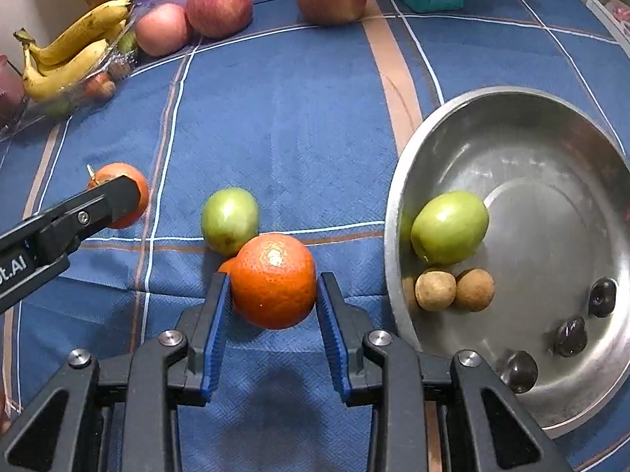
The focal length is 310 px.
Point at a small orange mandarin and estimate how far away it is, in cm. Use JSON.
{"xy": [273, 273], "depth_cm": 11.1}
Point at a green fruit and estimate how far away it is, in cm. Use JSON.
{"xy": [450, 225], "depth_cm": 14.1}
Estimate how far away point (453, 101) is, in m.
0.170
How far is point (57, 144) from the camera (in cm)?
34.2
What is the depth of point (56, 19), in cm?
36.5
